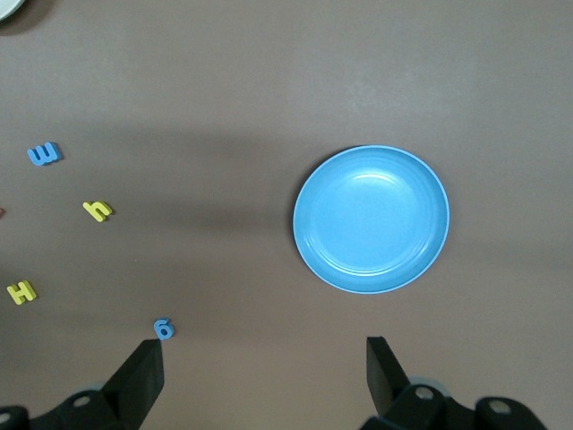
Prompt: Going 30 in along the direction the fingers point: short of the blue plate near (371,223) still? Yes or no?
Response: No

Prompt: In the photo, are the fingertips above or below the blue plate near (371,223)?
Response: Below

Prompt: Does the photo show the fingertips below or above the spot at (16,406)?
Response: Above

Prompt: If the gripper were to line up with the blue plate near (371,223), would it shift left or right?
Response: Right

